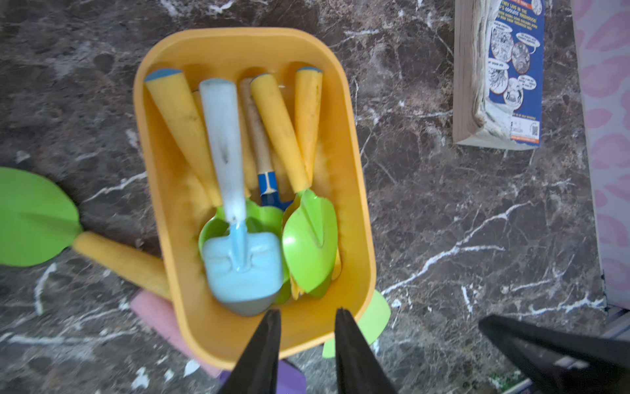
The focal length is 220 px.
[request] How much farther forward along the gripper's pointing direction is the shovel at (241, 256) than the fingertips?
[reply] 8.9 cm
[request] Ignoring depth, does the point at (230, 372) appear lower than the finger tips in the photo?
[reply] Yes
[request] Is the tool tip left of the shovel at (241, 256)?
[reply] No
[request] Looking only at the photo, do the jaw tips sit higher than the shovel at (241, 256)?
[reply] No
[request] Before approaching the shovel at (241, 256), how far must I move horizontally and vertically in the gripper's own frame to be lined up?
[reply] Left 5.8 cm, down 4.4 cm
